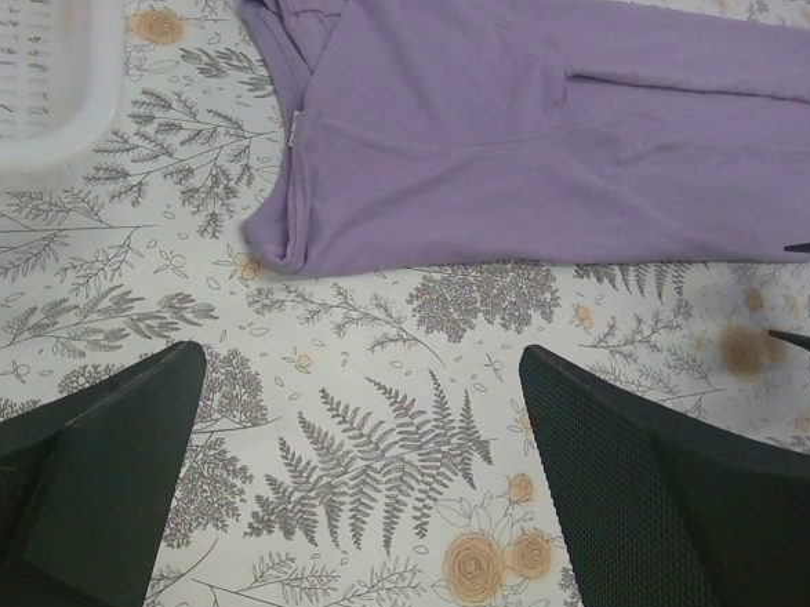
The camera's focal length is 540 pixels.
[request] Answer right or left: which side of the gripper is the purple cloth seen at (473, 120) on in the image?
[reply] Right
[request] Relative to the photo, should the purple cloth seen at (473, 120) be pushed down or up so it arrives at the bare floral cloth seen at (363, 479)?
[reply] Down
